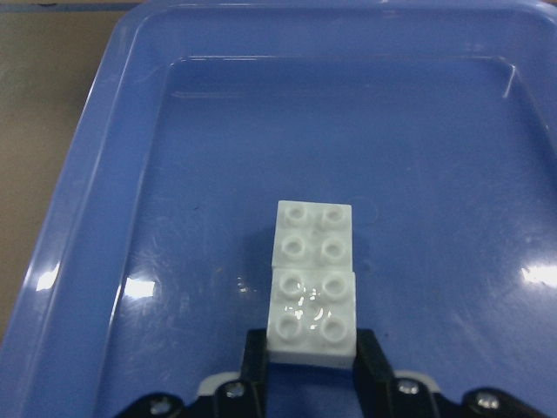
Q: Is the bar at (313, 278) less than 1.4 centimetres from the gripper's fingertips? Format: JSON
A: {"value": false}
